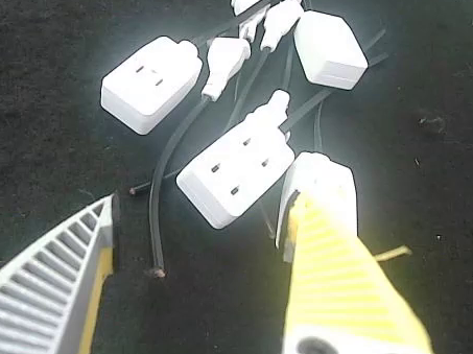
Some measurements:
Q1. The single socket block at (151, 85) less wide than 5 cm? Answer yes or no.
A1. Yes

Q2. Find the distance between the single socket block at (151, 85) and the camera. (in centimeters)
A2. Around 22.4 cm

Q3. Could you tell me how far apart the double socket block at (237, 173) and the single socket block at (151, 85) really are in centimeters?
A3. Around 6.0 cm

